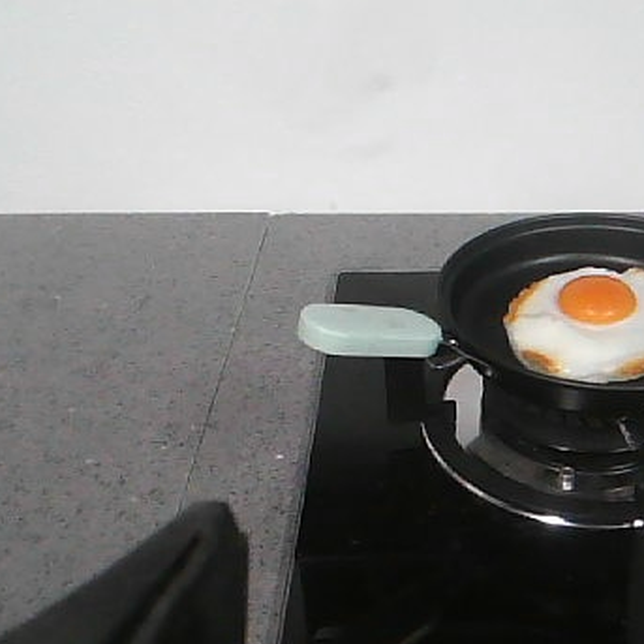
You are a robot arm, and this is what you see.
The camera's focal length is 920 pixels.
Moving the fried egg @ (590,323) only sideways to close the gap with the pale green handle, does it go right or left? Left.
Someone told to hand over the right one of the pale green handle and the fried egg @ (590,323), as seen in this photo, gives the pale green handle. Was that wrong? Yes.
